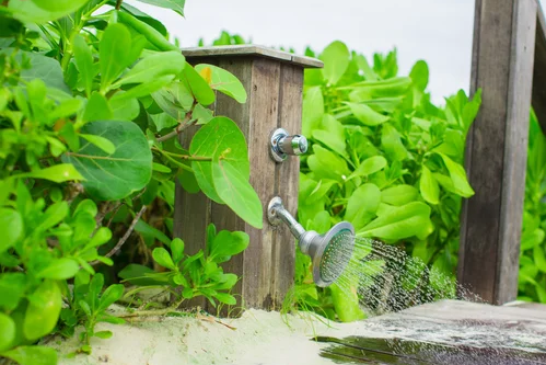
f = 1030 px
### Estimate the actual length of the weathered wooden post at (x=266, y=174).
about 37 centimeters

### More than 38 centimeters wide: is that true of the weathered wooden post at (x=266, y=174)?
no

### Depth estimate for the chrome shower head at (x=318, y=244), please.
about 142 centimeters

